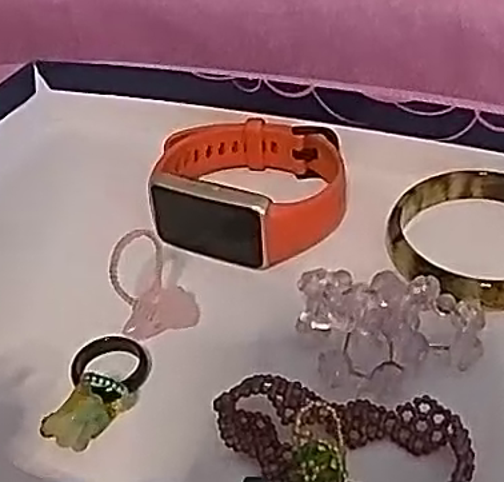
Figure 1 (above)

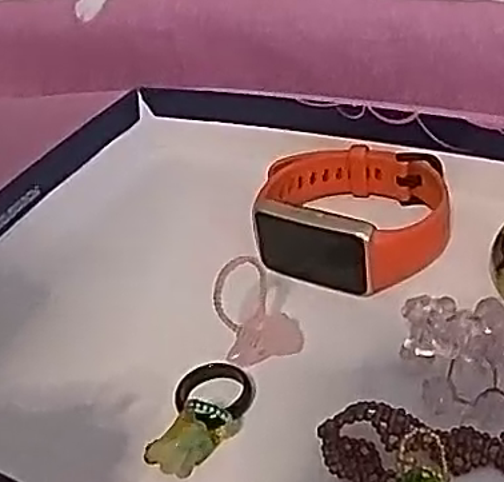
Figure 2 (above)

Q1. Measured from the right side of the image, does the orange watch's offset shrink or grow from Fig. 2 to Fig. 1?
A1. grow

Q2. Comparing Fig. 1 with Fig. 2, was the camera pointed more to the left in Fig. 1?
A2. no

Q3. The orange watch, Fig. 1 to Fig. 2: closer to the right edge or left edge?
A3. right edge

